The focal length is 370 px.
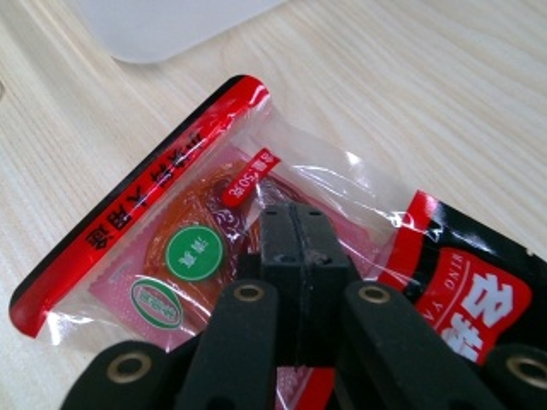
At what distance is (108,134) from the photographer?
0.15 meters

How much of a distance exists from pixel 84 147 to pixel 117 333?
0.08 meters

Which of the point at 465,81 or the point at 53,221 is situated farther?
the point at 465,81

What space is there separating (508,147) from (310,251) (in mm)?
138

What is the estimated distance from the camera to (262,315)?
6.3 centimetres

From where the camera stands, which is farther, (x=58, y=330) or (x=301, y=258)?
(x=58, y=330)

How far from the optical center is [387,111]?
170 millimetres

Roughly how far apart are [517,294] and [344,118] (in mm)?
94

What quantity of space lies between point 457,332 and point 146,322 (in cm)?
8.1

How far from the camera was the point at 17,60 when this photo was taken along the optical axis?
6.14 inches

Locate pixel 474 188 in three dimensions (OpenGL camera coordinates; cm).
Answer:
(8.4, 0.7, -15.9)

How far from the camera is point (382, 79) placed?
0.582 feet

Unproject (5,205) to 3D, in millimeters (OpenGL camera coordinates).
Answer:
(-98, 0, -130)

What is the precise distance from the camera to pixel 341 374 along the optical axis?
2.85 inches

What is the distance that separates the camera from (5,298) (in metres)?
0.12

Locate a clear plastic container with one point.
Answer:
(164, 21)

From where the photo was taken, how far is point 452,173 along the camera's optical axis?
16.1cm

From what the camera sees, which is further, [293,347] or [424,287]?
[424,287]
